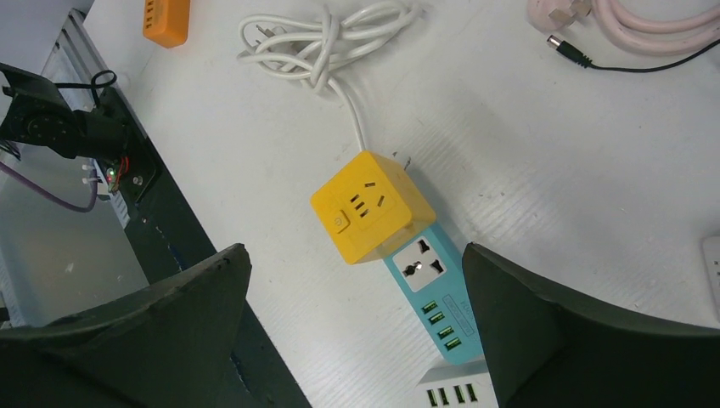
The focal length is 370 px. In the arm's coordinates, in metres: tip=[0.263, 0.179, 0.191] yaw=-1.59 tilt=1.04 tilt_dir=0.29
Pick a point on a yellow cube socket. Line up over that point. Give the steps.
Yellow cube socket: pixel (374, 210)
Where the gripper would land: (450, 245)
Offset right in the picture ~ -0.033 m
Offset up in the picture ~ 0.023 m
Picture right, in the arm's axes = (cos(yaw), sin(yaw)) = (cos(-1.59), sin(-1.59)) = (-0.019, -1.000)
Picture up, in the arm's axes = (-sin(yaw), cos(yaw)) = (1.000, -0.019)
Move = offset right * picture right + offset up * picture up = -0.033 * (-0.019, -1.000) + 0.023 * (1.000, -0.019) = (0.024, 0.033) m
Goal = tip + move = (0.263, 0.179) + (0.024, 0.033) = (0.287, 0.212) m
Length of the move = sqrt(0.024**2 + 0.033**2) = 0.041 m
Lined up before moving (within 0.02 m)? 0.041 >= 0.02, so no
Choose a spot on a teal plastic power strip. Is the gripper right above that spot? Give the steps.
Teal plastic power strip: pixel (424, 263)
Where the gripper would land: (450, 245)
Offset right in the picture ~ -0.020 m
Offset up in the picture ~ -0.014 m
Picture right, in the arm's axes = (cos(yaw), sin(yaw)) = (cos(-1.59), sin(-1.59)) = (-0.019, -1.000)
Picture up, in the arm's axes = (-sin(yaw), cos(yaw)) = (1.000, -0.019)
Move = offset right * picture right + offset up * picture up = -0.020 * (-0.019, -1.000) + (-0.014) * (1.000, -0.019) = (-0.014, 0.020) m
Goal = tip + move = (0.263, 0.179) + (-0.014, 0.020) = (0.249, 0.199) m
Length of the move = sqrt((-0.014)**2 + 0.020**2) = 0.024 m
Lined up (within 0.02 m)? 0.024 >= 0.02, so no
